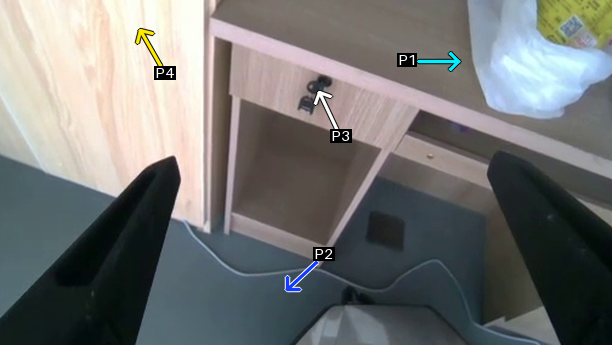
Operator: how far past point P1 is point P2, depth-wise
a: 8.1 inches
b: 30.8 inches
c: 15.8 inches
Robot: c
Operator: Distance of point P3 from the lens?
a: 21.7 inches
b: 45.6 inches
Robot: a
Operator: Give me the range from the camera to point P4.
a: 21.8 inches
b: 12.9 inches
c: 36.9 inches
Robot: a
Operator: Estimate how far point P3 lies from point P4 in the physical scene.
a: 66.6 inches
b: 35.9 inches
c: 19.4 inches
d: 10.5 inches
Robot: d
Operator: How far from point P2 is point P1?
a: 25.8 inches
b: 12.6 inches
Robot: a
